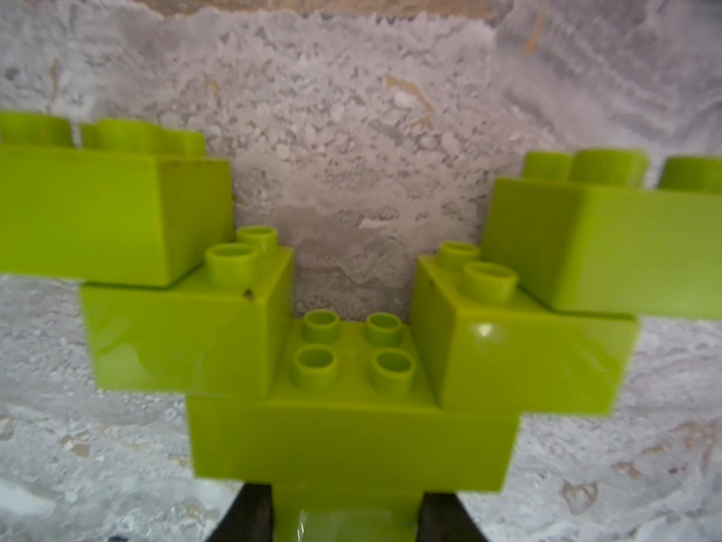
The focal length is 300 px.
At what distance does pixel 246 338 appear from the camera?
0.171ft

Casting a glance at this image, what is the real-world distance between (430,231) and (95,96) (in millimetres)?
89

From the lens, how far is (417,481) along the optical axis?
0.064 metres

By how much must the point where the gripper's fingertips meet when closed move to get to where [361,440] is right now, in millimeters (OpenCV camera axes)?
(6, -18, -36)

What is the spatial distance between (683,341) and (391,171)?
10.8 centimetres

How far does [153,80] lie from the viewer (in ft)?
0.223

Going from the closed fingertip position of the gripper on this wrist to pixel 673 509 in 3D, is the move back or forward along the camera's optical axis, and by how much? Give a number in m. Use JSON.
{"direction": "forward", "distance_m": 0.030}

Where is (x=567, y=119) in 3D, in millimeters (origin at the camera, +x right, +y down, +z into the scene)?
(53, -37, 82)

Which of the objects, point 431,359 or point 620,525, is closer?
point 431,359

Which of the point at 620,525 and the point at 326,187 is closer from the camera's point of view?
the point at 326,187

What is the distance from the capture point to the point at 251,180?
0.251 feet

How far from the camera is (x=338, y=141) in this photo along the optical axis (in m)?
0.076

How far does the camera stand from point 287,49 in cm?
7.0

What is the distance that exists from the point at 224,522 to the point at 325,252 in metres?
0.060

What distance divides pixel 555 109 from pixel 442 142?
0.098 ft

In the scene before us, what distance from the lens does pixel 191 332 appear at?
0.051 meters

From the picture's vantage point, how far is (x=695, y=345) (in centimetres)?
10.6

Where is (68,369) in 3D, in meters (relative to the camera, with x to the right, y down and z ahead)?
(-0.086, 0.027, 0.084)

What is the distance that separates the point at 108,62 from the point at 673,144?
0.144 meters

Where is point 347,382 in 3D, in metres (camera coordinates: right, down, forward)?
(-0.003, 0.021, 0.063)

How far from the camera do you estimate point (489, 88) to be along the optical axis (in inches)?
3.04

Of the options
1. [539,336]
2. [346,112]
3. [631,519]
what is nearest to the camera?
[539,336]

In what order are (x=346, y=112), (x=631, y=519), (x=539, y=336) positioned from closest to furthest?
(x=539, y=336) → (x=346, y=112) → (x=631, y=519)

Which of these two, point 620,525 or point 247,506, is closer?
point 247,506

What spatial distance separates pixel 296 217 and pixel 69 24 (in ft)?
0.210

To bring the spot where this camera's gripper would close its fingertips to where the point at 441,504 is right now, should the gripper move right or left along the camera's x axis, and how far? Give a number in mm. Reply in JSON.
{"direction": "right", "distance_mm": 23}

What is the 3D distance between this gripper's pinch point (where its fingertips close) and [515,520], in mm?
77
